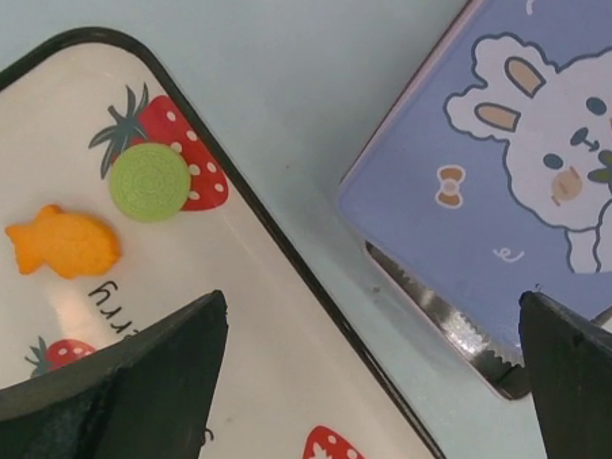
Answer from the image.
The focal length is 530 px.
If the image were flipped so that left becomes right, which side of the orange fish biscuit would the lid be on, left or right? Left.
With zero at the image's left edge, would a horizontal ruler reading at the green disc exceed one at the lid? No.
With pixel columns counted from the left edge, is the centre column minus the orange fish biscuit's column negative or positive? Positive.
A card covers exactly one half of the image, right or left. Which half must it be if the green disc is showing? Right.
If the orange fish biscuit gets picked up only if it is not farther from the camera than the lid, does the orange fish biscuit get picked up? No.
